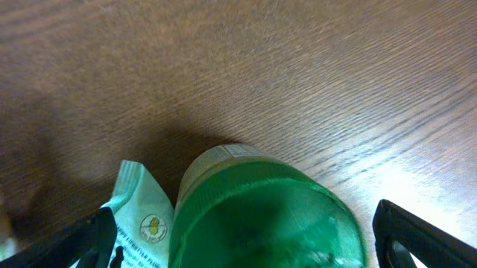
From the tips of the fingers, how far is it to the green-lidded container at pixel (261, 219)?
2.1 centimeters
